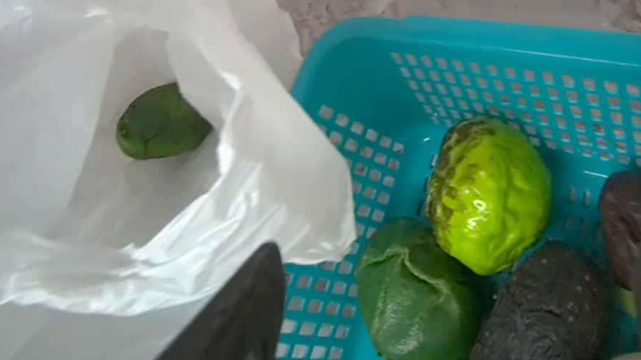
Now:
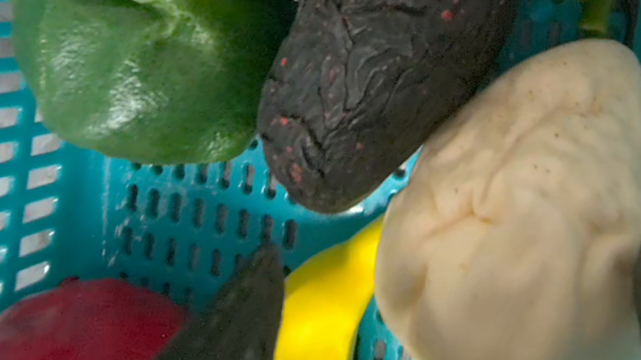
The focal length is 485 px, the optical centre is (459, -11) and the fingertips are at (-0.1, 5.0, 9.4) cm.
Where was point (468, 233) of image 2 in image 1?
out of view
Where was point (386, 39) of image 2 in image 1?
[542, 328]
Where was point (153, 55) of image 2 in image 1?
[432, 312]
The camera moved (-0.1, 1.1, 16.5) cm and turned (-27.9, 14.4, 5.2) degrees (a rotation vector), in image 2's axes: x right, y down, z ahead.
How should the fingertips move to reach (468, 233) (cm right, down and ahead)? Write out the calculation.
In image 1: out of view, so can't triangulate
Estimated depth ≈ 10.2 cm
Right of the camera ≈ 0.2 cm
Down from the camera ≈ 4.8 cm
Offset = (right, down, depth) − fingertips = (0.2, 4.8, 10.2) − (-0.1, 5.0, 9.4) = (0.3, -0.2, 0.8) cm
Is that point where the fingertips would close? maybe
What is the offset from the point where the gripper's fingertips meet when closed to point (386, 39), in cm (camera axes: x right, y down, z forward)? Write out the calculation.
In image 1: (542, 328)
Lens distortion: small
Corrected for the turn = (542, 328) rotated by (27.9, -14.4, -5.2) degrees = (429, 44)
Shift in x = 429 − 386 = 43 px
Pixels from centre = 429 − 459 = -30 px
Depth = (focal length × move right − pixels from centre × move ahead) / shift = (485 × (-0.1) − (-30) × 16.5) / 43 = (-48.5 − (-495)) / 43 = 446.5 / 43 = 10.4 cm
Right of the camera = (x − centre x) × depth / focal length = (386 − 459) × 10.4 / 485 = -1.6 cm
Down from the camera = (y − centre y) × depth / focal length = (39 − (-11)) × 10.4 / 485 = 1.1 cm
Offset = (right, down, depth) − fingertips = (-1.6, 1.1, 10.4) − (-0.1, 5.0, 9.4) = (-1.5, -3.9, 1.0) cm
Is that point where the fingertips would close? no
